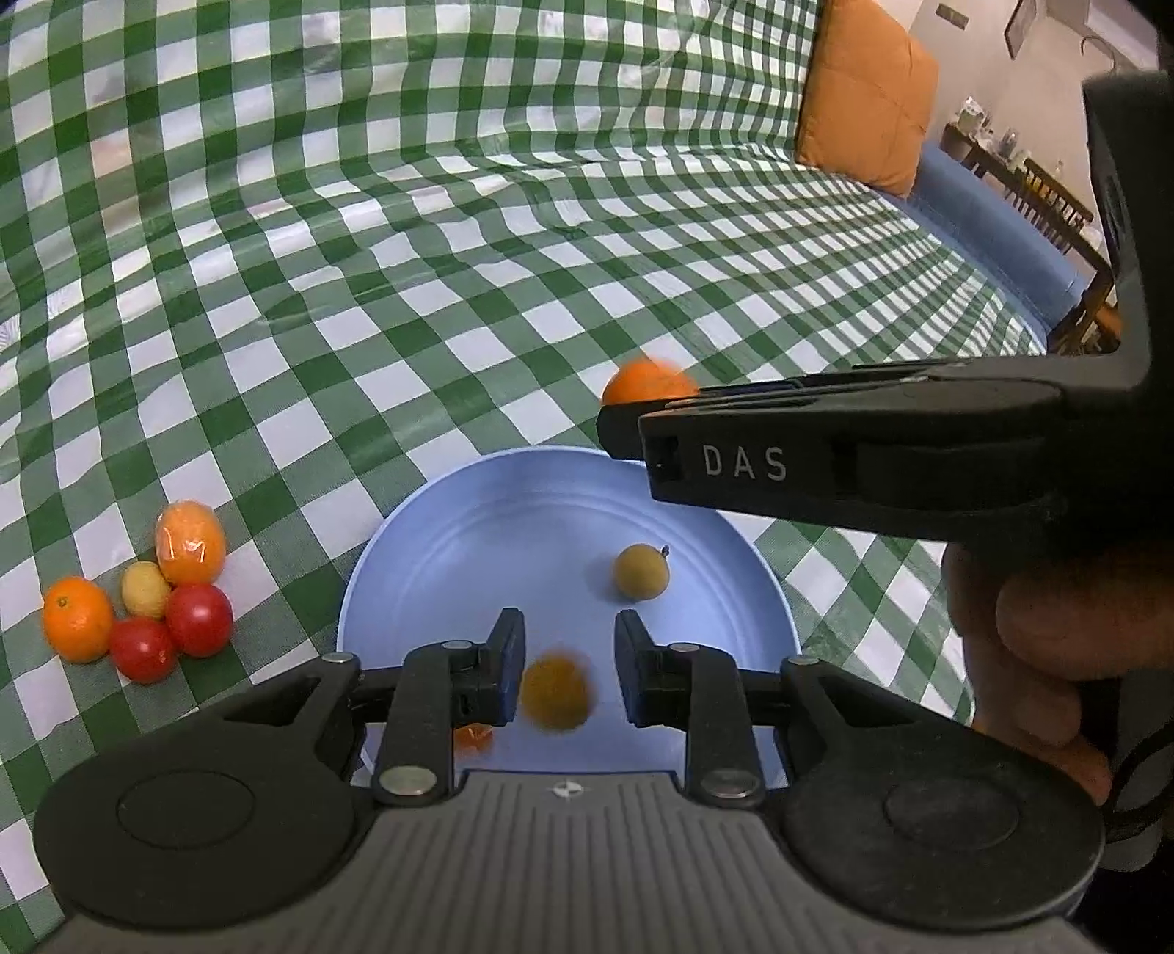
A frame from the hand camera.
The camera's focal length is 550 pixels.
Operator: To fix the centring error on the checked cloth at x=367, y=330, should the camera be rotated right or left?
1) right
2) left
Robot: 2
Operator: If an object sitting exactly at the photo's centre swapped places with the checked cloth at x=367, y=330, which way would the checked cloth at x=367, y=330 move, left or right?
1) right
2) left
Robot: 1
